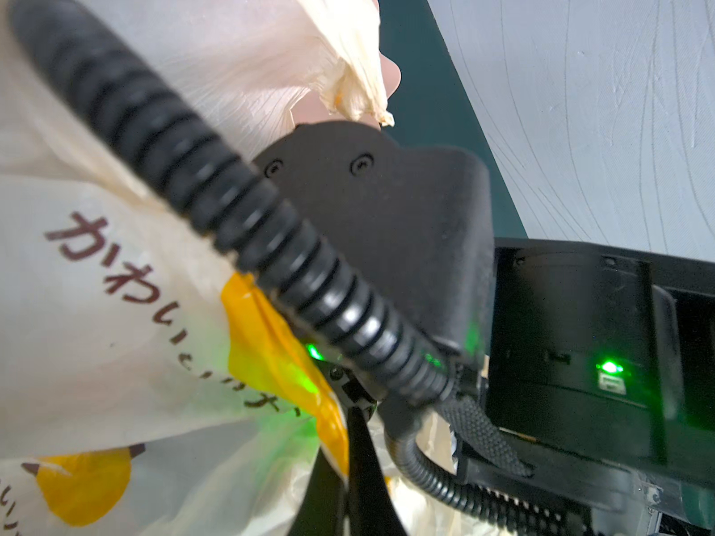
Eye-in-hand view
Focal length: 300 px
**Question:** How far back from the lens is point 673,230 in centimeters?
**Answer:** roughly 46.8 centimetres

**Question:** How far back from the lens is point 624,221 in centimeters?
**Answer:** roughly 50.5 centimetres

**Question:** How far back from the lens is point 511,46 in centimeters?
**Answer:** roughly 50.2 centimetres

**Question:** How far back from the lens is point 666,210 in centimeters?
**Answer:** roughly 46.2 centimetres

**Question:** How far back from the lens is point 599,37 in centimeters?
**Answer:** roughly 42.8 centimetres

